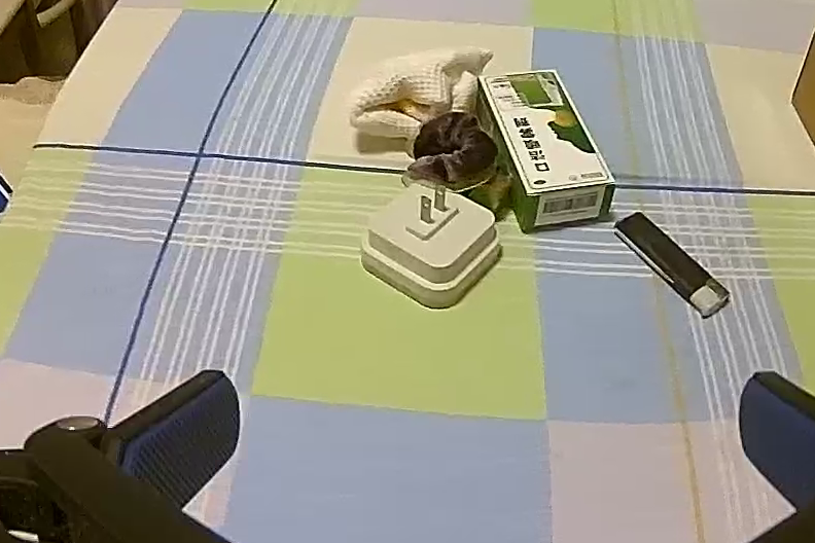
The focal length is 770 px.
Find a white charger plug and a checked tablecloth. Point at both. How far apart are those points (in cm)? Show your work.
White charger plug: pixel (431, 249), depth ~ 40.6 cm
Checked tablecloth: pixel (410, 363), depth ~ 38.4 cm
Difference in the image plane ~ 5.8 cm
Depth difference = 40.6 - 38.4 = 2.2 cm
Distance = sqrt(difference in the image plane**2 + depth difference**2) = sqrt(5.8**2 + 2.2**2) = 6.2 cm
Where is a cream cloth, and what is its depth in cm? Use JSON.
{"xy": [414, 94], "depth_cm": 47.4}
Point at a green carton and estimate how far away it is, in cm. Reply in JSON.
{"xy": [548, 148], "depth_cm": 46.3}
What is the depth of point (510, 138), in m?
0.47
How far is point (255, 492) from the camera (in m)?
0.32
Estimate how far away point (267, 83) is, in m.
0.53
